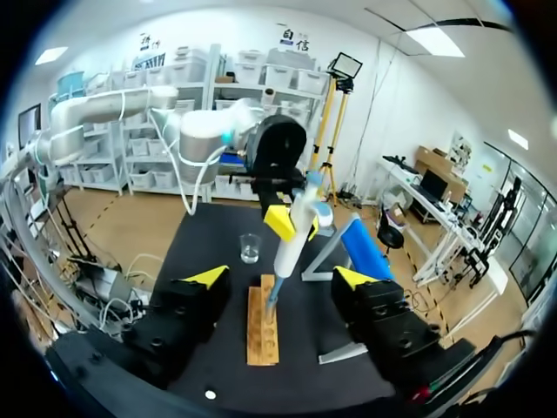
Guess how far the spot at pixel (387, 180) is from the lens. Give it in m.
2.63m
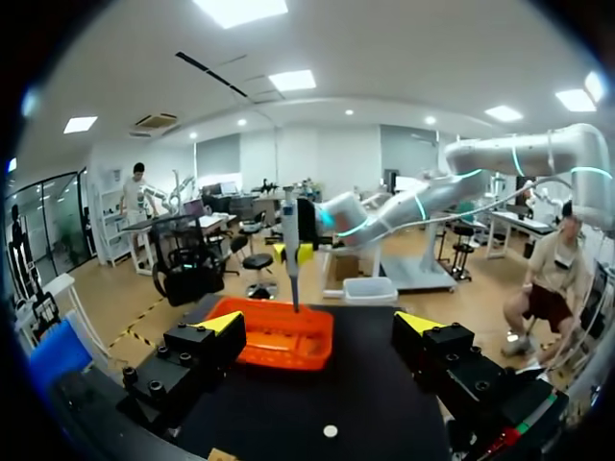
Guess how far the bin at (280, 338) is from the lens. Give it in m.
0.48m
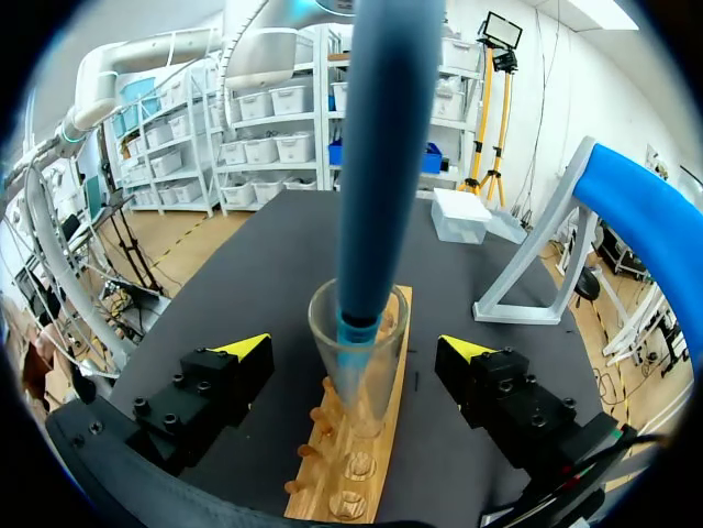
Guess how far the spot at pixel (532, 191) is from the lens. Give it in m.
1.93m
